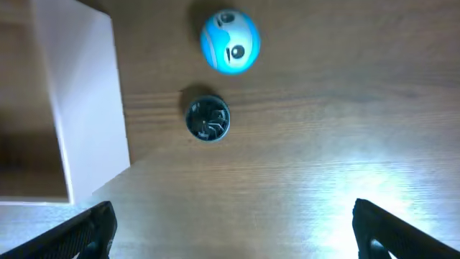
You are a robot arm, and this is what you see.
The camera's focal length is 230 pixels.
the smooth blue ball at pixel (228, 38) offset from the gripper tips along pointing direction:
15.1 cm
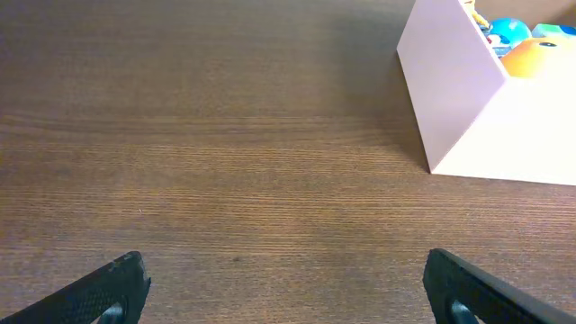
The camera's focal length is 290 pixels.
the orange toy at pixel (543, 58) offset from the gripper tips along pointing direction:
13.7 cm
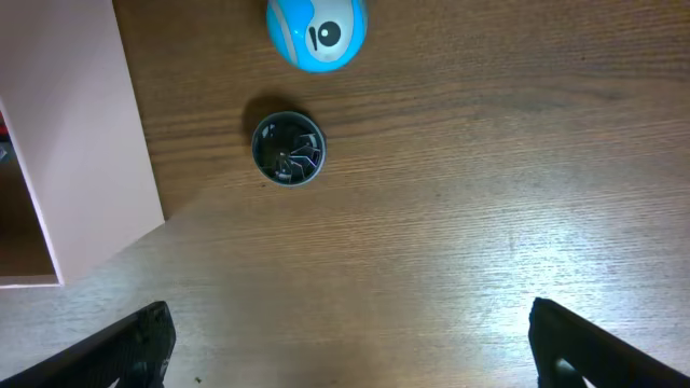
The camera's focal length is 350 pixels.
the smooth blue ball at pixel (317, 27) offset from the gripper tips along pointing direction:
13.6 cm
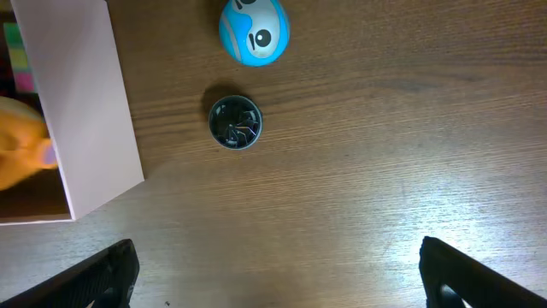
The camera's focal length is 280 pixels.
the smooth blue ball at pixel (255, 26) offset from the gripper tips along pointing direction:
16.0 cm
